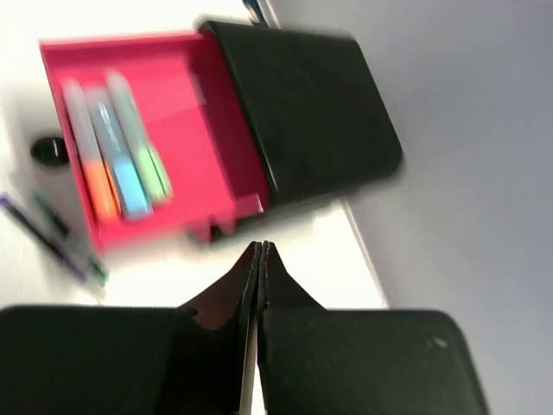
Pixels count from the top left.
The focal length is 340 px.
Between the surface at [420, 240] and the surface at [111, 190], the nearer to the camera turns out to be the surface at [111, 190].
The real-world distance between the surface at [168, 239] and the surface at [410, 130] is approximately 13.9 inches.
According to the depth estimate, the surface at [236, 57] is 11.6 inches from the camera.
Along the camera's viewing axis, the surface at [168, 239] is 15.9 inches out.
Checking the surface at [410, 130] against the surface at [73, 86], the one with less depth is the surface at [73, 86].
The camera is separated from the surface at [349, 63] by 14.8 inches.
